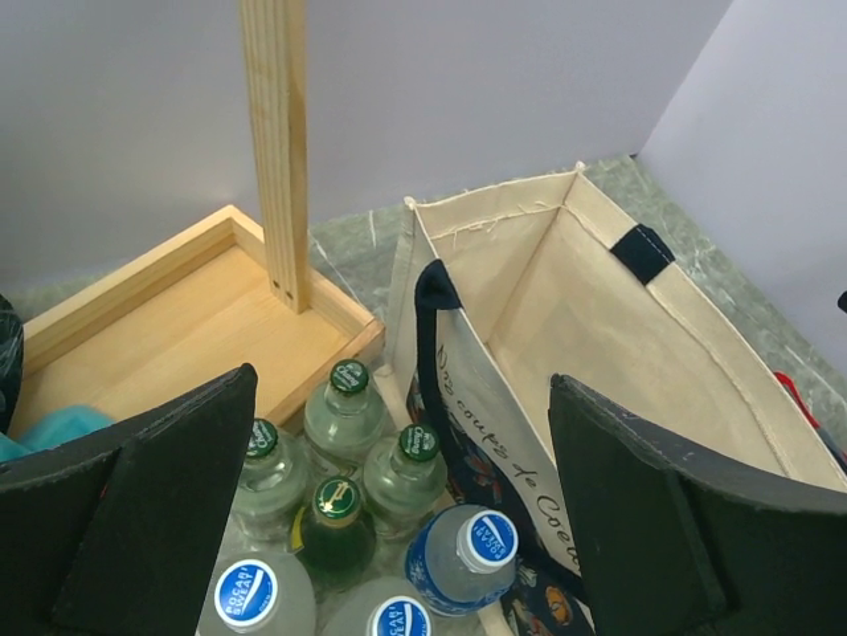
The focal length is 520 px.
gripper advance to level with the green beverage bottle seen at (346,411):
11 centimeters
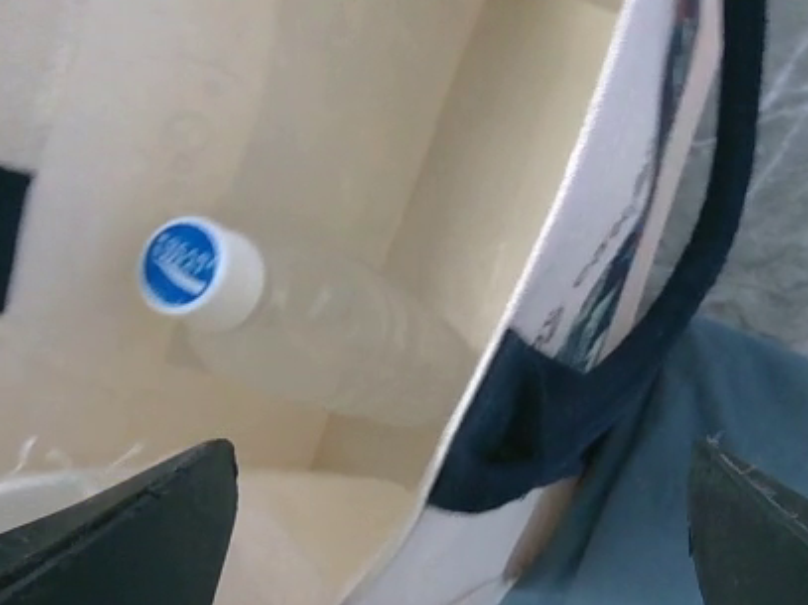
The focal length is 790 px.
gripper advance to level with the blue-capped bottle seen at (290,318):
9 centimeters
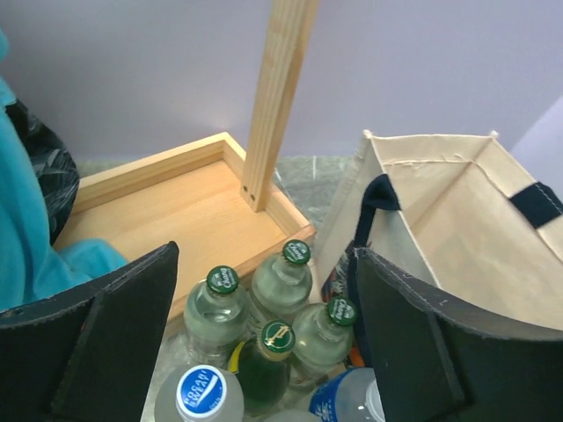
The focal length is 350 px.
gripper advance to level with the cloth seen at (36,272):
10 centimeters
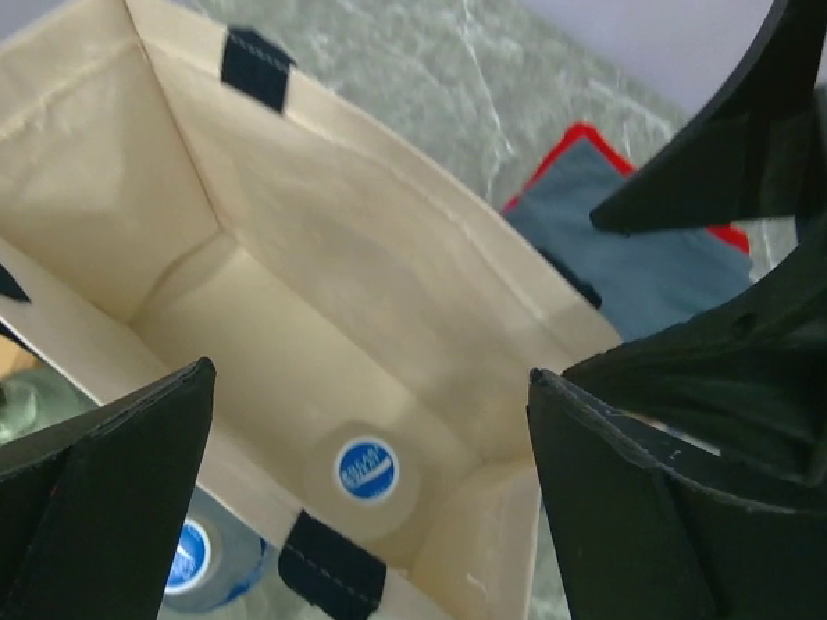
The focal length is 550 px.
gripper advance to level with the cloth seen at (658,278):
25 centimeters
